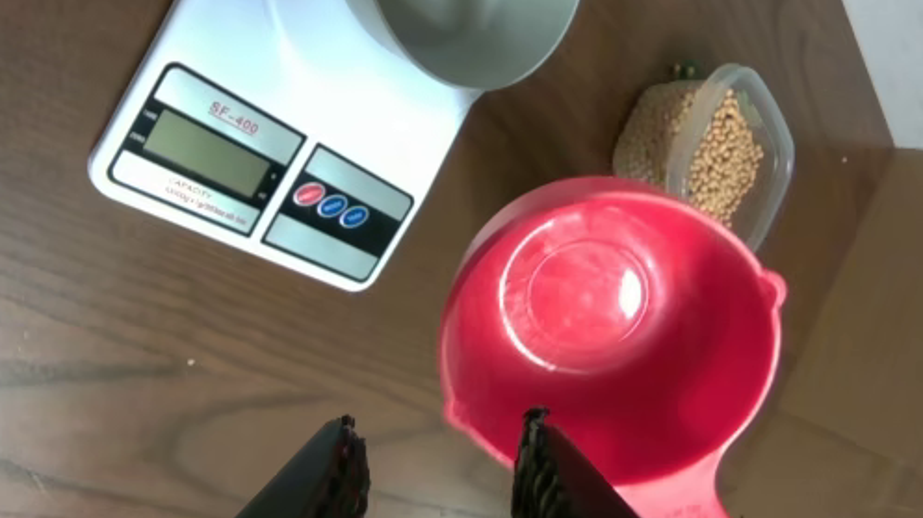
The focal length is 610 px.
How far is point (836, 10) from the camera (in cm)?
63.5
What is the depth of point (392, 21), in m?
0.266
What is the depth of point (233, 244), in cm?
28.5
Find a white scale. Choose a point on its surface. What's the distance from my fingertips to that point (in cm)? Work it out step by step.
Where the fingertips would meet: at (438, 459), depth ≈ 9.5 cm
White scale: at (281, 132), depth ≈ 27.5 cm
Ahead = object depth - fingertip depth = 27.5 - 9.5 = 18.0 cm
Right of the fingertips ≈ -7.4 cm
Down from the fingertips ≈ -8.5 cm
Total distance = √(ahead² + right² + down²) = √(18.0² + (-7.4)² + (-8.5)²) = 21.2 cm
